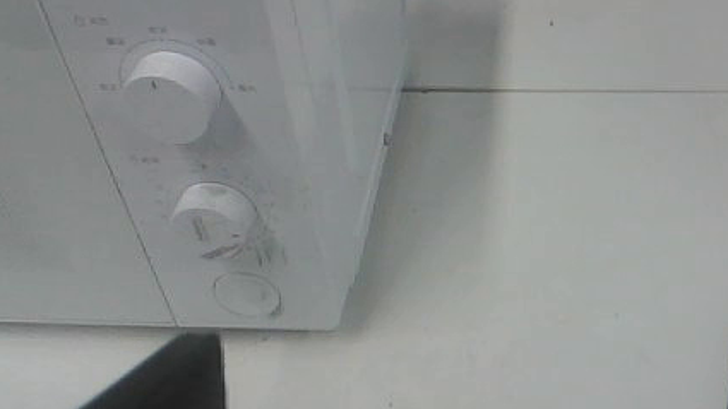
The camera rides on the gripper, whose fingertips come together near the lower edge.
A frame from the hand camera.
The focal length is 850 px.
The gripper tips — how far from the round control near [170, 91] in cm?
26.8 cm
